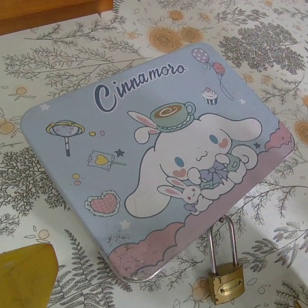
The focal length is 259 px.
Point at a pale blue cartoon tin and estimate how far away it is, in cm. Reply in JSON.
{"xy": [157, 126], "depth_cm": 18.4}
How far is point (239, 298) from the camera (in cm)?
22.3
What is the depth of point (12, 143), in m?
0.224
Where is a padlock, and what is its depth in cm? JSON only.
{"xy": [226, 283], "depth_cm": 20.7}
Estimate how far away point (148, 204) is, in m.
0.159
